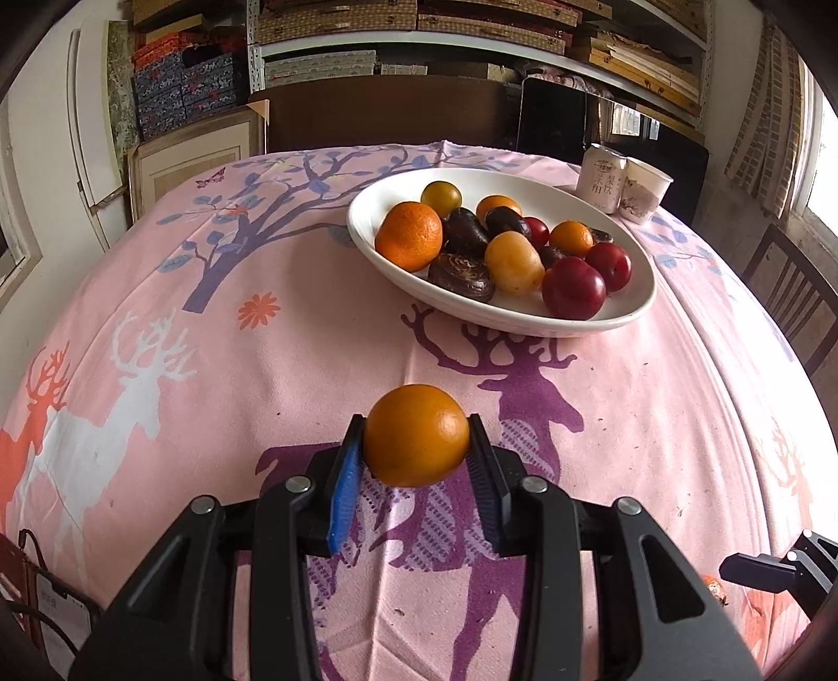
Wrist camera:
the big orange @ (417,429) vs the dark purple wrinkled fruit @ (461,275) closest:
big orange
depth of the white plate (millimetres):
269
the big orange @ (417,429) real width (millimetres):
35
